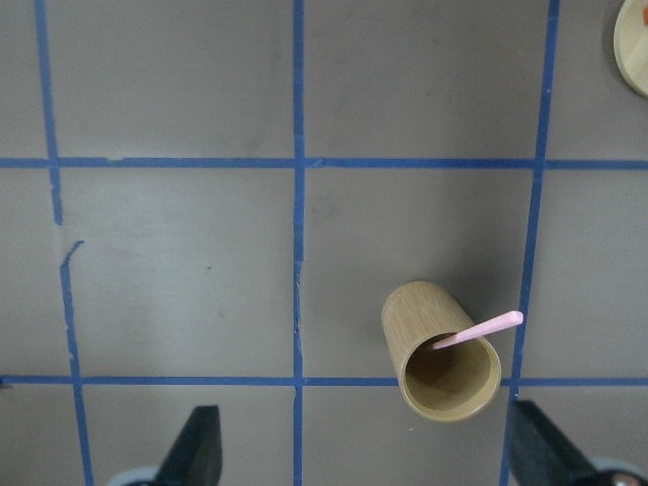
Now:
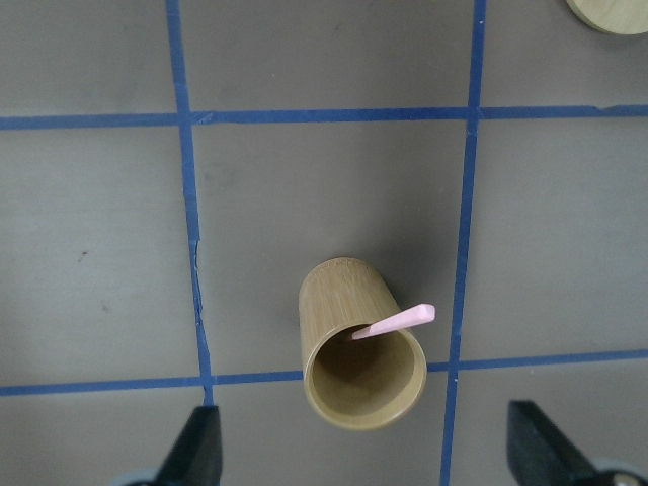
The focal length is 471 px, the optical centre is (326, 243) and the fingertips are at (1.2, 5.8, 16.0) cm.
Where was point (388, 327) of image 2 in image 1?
[477, 333]
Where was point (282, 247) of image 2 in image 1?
[371, 270]
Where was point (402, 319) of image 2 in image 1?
[492, 324]
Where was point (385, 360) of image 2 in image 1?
[460, 367]
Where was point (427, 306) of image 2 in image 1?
[519, 313]
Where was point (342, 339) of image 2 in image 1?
[424, 349]
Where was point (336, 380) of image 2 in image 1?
[419, 382]
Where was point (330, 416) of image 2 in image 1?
[419, 408]
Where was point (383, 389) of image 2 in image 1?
[460, 390]
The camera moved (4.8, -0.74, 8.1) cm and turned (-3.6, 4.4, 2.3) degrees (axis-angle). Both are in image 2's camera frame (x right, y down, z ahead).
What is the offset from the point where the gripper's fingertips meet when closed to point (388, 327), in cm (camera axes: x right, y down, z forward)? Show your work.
In image 1: (477, 333)
Lens distortion: small
Corrected for the turn = (477, 333) rotated by (3.6, -4.4, -2.3) degrees = (440, 296)
Disparity in x = 440 - 388 = 52 px
Pixels from centre = 440 - 326 = 114 px
Depth = (focal length * move right - pixels from centre * move ahead) / disparity = (471 * 4.8 - 114 * 8.1) / 52 = (2260.8 - 923.4) / 52 = 1337.4 / 52 = 25.7 cm
Right of the camera = (x - centre x) * depth / focal length = (388 - 326) * 25.7 / 471 = 3.4 cm
Down from the camera = (y - centre y) * depth / focal length = (327 - 243) * 25.7 / 471 = 4.6 cm
From the fingertips = (right, down, depth) - fingertips = (3.4, 4.6, 25.7) - (1.2, 5.8, 16.0) = (2.2, -1.2, 9.7) cm
Between the fingers? no
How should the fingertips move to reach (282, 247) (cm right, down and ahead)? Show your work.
In image 1: (371, 270)
Lens distortion: small
Corrected for the turn = (371, 270) rotated by (3.6, -4.4, -2.3) degrees = (335, 239)
Disparity in x = 335 - 282 = 53 px
Pixels from centre = 335 - 326 = 9 px
Depth = (focal length * move right - pixels from centre * move ahead) / disparity = (471 * 4.8 - 9 * 8.1) / 53 = (2260.8 - 72.9) / 53 = 2187.9 / 53 = 41.3 cm
Right of the camera = (x - centre x) * depth / focal length = (282 - 326) * 41.3 / 471 = -3.9 cm
Down from the camera = (y - centre y) * depth / focal length = (247 - 243) * 41.3 / 471 = 0.4 cm
From the fingertips = (right, down, depth) - fingertips = (-3.9, 0.4, 41.3) - (1.2, 5.8, 16.0) = (-5.1, -5.4, 25.3) cm
Between the fingers? no
